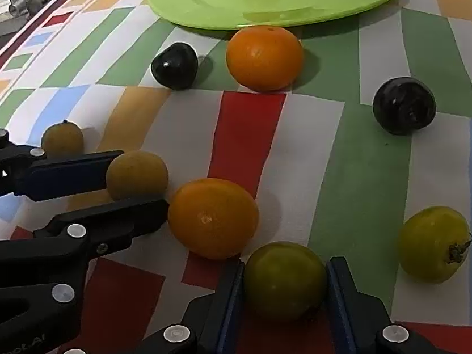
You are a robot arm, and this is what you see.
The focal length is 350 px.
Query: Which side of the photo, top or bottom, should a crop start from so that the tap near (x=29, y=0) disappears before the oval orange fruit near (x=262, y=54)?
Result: Top.
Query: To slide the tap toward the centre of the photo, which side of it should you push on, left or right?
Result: Left.
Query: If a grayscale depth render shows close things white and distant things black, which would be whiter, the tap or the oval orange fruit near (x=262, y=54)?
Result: The oval orange fruit.
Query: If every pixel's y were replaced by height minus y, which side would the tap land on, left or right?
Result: Left.
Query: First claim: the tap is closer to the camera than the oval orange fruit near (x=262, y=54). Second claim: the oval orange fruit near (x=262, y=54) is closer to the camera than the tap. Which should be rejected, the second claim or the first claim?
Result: The first claim.
